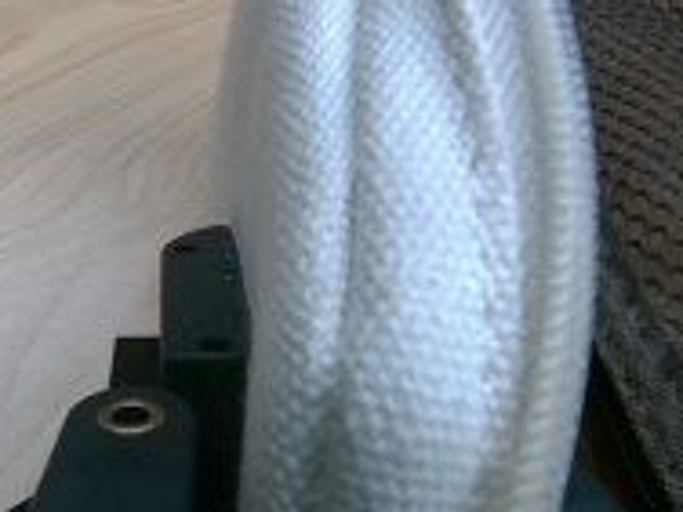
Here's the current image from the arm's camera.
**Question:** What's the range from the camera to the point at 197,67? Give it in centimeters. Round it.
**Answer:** 31

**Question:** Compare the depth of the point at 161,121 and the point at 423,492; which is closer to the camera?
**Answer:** point at 423,492

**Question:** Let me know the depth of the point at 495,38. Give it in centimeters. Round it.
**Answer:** 8

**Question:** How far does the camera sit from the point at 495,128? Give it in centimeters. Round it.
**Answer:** 7

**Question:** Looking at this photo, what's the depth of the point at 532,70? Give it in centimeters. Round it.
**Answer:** 8

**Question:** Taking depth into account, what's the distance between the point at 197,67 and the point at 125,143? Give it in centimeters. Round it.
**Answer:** 6

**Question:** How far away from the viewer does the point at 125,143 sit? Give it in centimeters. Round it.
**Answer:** 27

